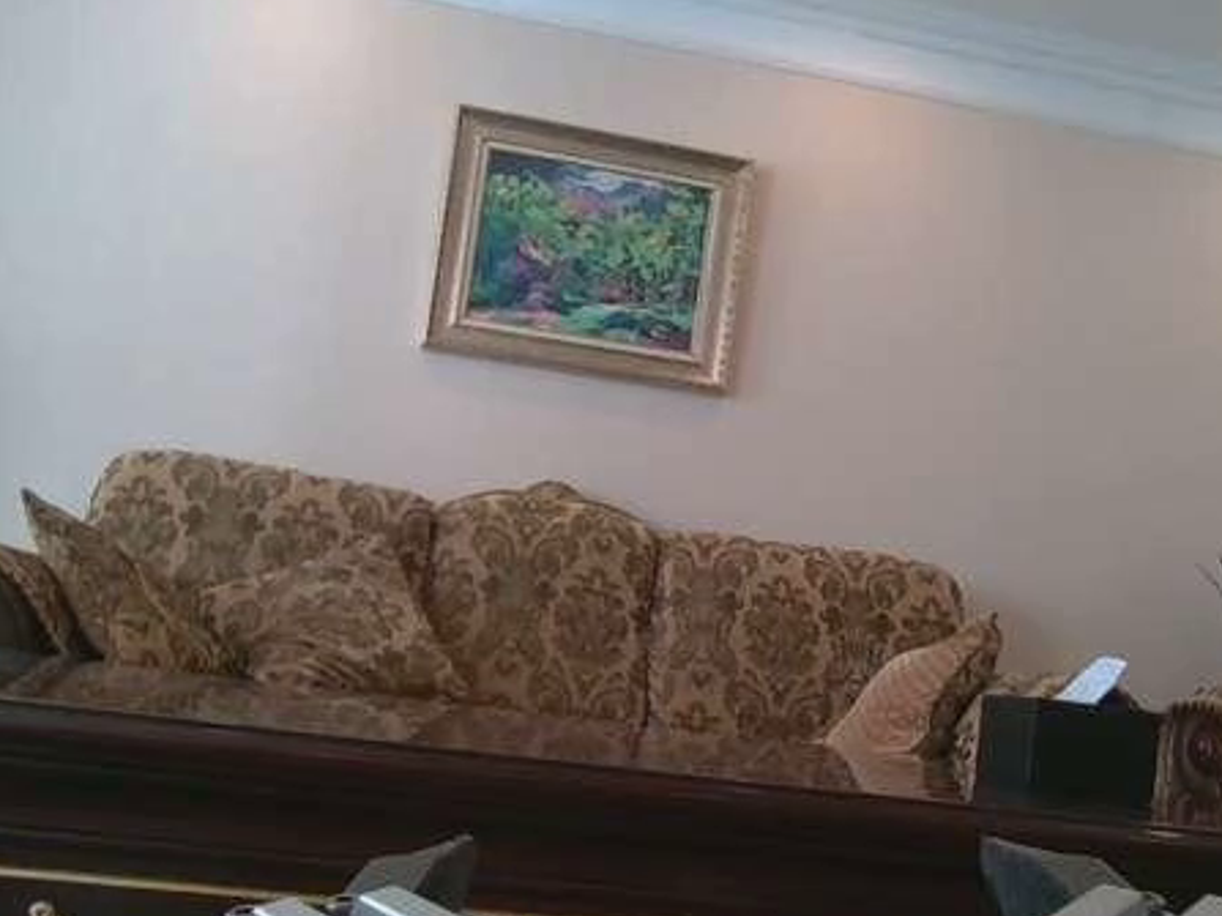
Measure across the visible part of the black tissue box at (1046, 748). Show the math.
Physical size ≈ 15.2 cm
Edge pixels: (979, 744), (1154, 756)
Size in pixels = √((1154 - 979)² + (756 - 744)²) = 175 px
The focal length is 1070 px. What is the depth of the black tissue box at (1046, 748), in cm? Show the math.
Distance = focal length · physical size / size in pixels = 1070 · 15.2 / 175 = 92.9 cm
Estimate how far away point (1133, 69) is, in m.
3.03
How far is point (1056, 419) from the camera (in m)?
2.97
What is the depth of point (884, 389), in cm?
290.7
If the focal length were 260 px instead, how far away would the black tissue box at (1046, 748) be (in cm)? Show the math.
Distance = focal length · physical size / size in pixels = 260 · 15.2 / 175 = 22.6 cm
